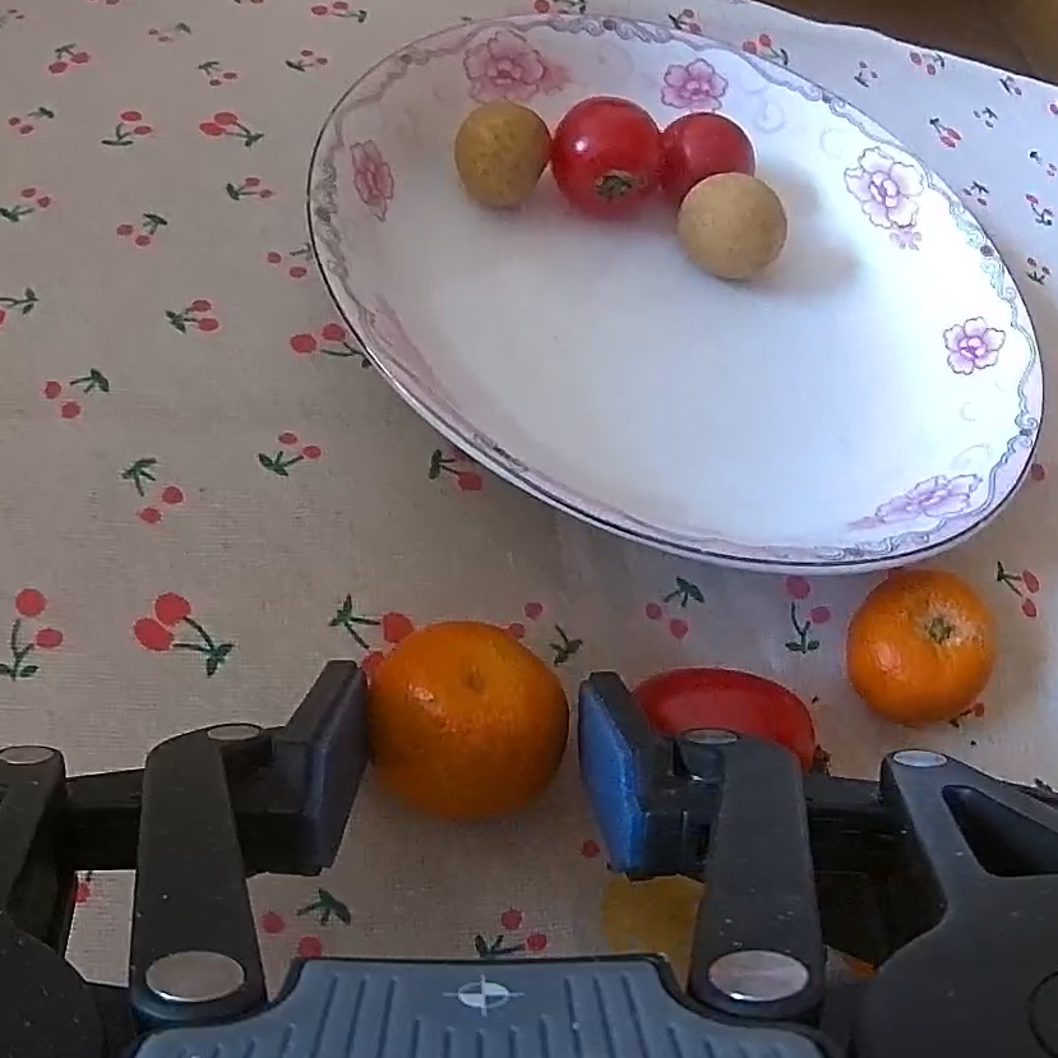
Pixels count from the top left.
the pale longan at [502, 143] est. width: 2.4cm
